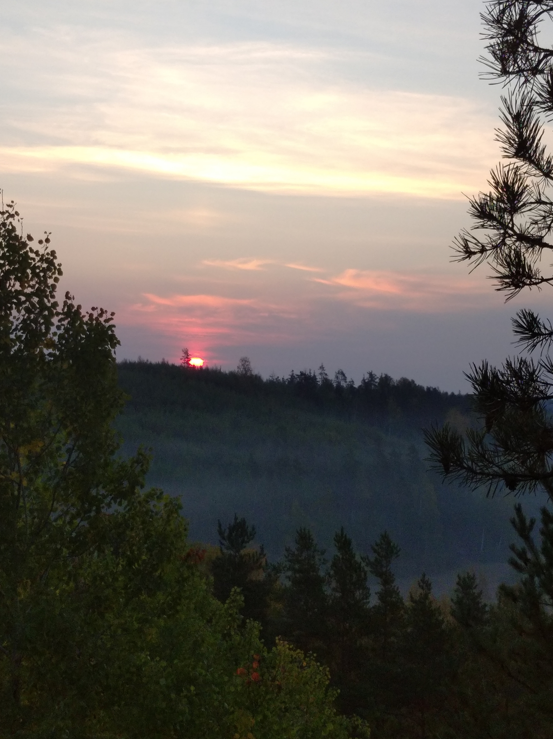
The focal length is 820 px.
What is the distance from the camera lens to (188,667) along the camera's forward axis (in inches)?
563

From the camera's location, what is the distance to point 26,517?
12.1m

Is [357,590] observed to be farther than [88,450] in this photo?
Yes

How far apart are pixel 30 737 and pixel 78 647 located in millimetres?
1364

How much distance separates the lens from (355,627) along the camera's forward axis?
146 ft

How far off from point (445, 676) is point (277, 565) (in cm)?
1741

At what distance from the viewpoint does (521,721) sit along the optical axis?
63.1ft

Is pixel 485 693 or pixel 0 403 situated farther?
pixel 485 693

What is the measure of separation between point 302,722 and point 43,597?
47.5 ft

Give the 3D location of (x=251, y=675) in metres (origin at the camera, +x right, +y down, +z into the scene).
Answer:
(-0.65, 8.12, 21.86)

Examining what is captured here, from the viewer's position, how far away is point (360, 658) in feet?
143

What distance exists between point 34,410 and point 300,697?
1792cm

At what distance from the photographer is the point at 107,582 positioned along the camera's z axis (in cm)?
1248

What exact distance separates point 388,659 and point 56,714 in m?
34.0

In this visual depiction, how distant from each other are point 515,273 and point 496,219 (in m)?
0.67

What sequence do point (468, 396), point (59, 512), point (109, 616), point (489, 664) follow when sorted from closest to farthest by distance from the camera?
point (468, 396) < point (109, 616) < point (59, 512) < point (489, 664)

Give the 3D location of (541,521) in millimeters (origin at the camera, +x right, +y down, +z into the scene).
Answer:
(5412, 3118, 16838)

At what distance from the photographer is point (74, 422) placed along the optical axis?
41.6ft

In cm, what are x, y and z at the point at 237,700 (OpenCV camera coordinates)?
(-95, 813, 2022)

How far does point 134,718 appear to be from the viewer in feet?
43.6

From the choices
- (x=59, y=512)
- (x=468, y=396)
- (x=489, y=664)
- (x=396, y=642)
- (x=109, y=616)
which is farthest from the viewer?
(x=396, y=642)

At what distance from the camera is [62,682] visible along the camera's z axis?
11505 millimetres

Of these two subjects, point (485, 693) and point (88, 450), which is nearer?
point (88, 450)
